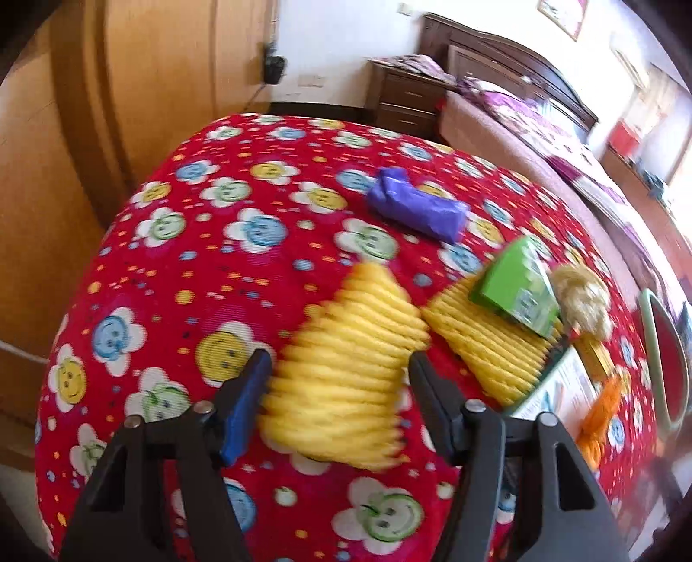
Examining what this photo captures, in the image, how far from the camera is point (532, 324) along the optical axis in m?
0.128

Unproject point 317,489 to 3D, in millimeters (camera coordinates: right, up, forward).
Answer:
(-11, -87, 89)

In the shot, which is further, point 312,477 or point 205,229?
point 205,229

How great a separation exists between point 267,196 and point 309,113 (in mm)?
1785

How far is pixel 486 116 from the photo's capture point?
1015 mm

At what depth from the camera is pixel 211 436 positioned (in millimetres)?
64

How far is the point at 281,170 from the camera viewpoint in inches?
8.35

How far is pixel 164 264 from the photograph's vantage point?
139 mm

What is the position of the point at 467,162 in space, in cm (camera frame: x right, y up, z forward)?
(16.2, 16.1, 29.2)

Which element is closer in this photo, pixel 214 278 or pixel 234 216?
pixel 214 278

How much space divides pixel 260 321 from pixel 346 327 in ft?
0.157

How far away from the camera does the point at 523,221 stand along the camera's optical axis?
0.237m

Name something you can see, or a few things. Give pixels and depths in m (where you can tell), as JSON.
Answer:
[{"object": "yellow foam net sleeve", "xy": [346, 372]}, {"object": "green carton", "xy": [517, 285], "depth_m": 0.127}, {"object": "red flowered cloth", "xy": [182, 277], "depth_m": 0.137}, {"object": "purple bag", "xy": [415, 208], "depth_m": 0.175}]

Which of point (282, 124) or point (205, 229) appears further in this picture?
point (282, 124)

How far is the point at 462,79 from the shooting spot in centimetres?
121.1

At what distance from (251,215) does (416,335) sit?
5.26 inches

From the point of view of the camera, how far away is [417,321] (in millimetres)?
130

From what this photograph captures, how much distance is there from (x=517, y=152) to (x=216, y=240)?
116.2cm
